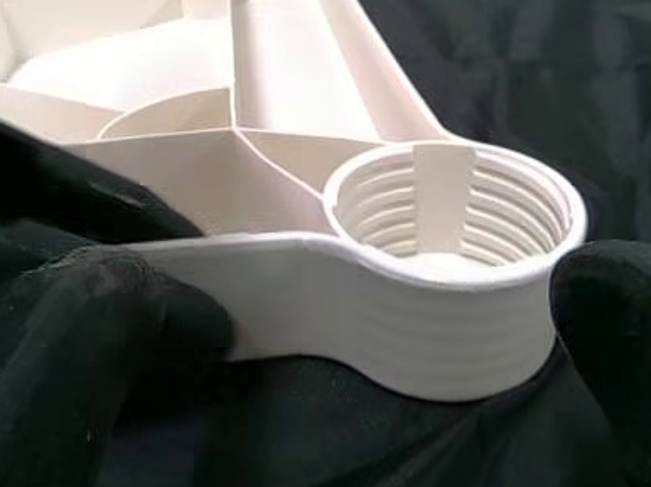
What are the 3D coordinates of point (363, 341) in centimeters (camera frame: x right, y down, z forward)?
(0.8, 2.1, 14.8)

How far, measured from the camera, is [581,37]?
31.6cm

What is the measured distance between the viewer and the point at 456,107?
10.32 inches

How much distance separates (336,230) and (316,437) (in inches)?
1.68

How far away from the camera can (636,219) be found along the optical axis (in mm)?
198

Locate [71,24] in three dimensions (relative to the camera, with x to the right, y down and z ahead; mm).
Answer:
(-135, -117, 351)

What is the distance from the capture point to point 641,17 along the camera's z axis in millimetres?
328

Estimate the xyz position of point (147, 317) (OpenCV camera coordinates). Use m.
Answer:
(-0.024, 0.010, 0.092)

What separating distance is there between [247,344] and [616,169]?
0.14m

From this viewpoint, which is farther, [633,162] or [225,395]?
[633,162]

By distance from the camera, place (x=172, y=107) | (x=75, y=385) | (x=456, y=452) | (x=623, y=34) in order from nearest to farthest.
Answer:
(x=75, y=385) → (x=456, y=452) → (x=172, y=107) → (x=623, y=34)

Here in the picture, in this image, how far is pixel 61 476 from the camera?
0.07 m

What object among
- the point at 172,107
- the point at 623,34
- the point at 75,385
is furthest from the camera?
the point at 623,34

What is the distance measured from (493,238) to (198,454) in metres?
0.09

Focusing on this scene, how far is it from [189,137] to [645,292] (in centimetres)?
11.7

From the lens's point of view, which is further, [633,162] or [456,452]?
[633,162]

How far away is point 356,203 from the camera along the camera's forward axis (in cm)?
16.2

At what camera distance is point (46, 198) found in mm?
150

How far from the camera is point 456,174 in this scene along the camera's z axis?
0.17 metres

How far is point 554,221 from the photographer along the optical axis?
151mm

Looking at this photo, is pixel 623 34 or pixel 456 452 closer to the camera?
pixel 456 452

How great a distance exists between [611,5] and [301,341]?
28.3 cm

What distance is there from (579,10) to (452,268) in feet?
0.77
